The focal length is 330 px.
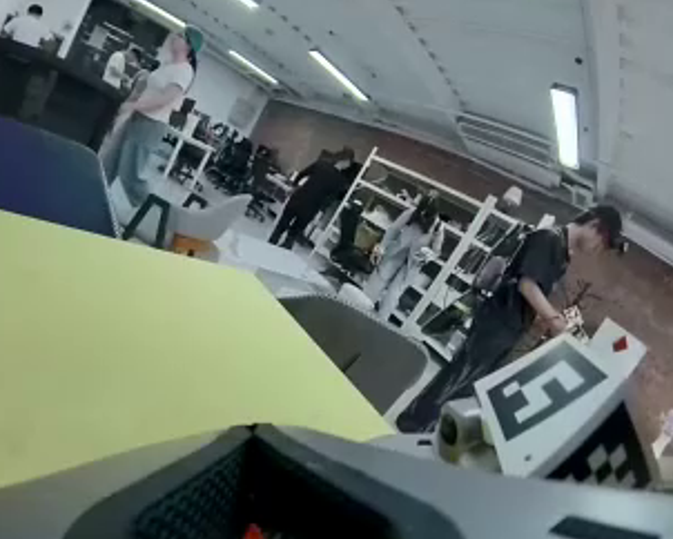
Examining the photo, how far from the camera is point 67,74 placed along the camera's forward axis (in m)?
0.650

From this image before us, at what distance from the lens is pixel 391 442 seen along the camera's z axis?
8.88 inches

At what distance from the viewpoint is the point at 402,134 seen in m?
4.978

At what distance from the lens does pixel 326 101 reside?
490.5cm

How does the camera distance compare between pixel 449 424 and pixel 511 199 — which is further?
pixel 511 199

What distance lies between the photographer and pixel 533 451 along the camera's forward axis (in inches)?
5.20

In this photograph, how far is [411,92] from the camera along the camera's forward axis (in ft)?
14.182

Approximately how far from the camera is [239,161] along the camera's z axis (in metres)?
4.399

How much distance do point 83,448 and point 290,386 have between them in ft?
0.814

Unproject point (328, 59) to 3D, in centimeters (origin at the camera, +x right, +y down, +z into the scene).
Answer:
(1.4, -256.1, 377.4)

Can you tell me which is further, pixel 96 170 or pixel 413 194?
pixel 413 194

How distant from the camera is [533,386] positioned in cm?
16.8

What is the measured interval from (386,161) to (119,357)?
489.9 centimetres

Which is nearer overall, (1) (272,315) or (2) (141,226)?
(1) (272,315)

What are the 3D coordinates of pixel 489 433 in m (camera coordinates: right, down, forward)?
(0.081, 0.082, 0.165)

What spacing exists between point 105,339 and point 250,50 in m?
5.526

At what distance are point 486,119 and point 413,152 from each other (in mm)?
1143

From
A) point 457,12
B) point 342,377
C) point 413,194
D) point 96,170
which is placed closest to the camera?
point 342,377

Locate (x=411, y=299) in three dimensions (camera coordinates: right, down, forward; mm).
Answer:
(931, 371, 4299)

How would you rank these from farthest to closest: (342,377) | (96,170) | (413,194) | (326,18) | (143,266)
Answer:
(413,194) → (326,18) → (96,170) → (342,377) → (143,266)

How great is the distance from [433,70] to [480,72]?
22.50 inches

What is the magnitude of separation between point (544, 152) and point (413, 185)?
1.681 m

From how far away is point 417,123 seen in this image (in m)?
4.836
